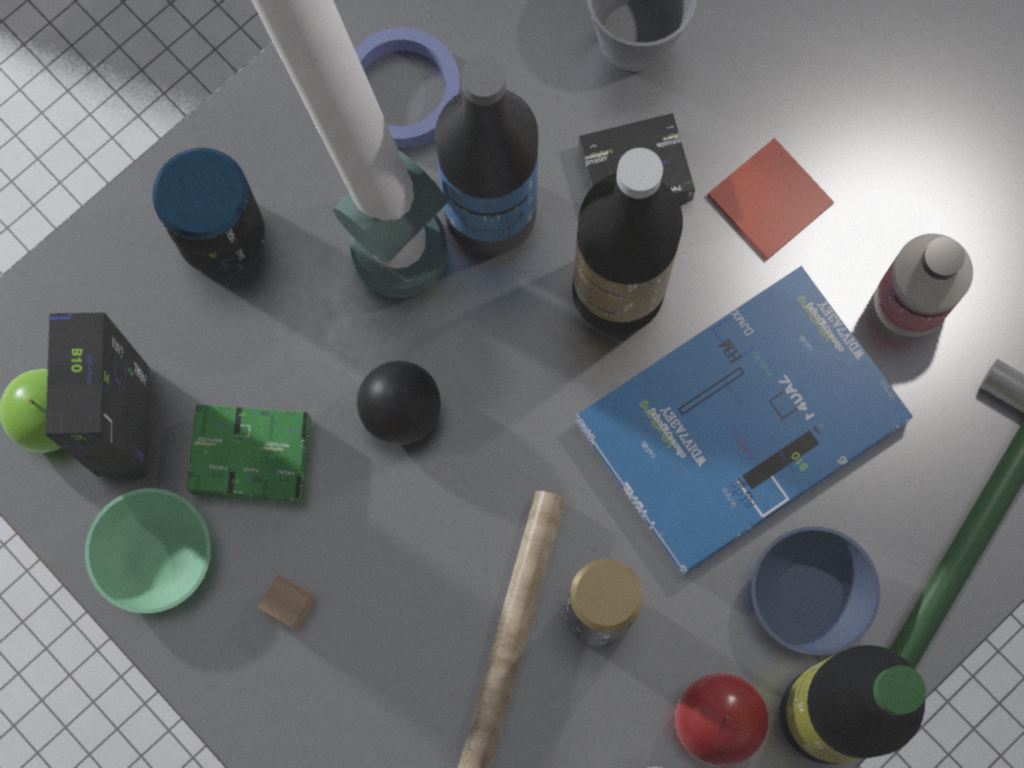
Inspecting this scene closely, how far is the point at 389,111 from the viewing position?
5.341ft

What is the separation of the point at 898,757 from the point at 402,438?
97.3 centimetres

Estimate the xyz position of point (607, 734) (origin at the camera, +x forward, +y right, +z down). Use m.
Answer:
(1.515, 0.074, 0.273)

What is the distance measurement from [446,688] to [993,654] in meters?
0.964

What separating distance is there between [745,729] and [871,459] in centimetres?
25.2

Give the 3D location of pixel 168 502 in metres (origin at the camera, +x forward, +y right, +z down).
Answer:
(1.538, -0.271, 0.094)

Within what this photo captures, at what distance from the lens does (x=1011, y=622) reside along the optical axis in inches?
89.49

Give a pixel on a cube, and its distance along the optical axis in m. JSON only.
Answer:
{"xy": [286, 602], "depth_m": 1.508}

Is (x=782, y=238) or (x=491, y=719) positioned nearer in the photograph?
(x=491, y=719)

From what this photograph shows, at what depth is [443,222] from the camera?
63.25 inches

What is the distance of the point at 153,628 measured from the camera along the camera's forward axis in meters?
1.535

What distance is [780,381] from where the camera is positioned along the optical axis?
155.0 centimetres

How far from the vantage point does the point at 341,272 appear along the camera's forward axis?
5.242 feet

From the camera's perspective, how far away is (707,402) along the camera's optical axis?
60.88 inches

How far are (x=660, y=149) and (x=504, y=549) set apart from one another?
350 millimetres

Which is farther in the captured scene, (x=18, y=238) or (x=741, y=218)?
(x=18, y=238)

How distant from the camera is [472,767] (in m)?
1.485

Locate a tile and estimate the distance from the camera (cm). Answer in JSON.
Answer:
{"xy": [770, 199], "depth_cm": 160.2}

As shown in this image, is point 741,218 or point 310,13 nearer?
point 310,13
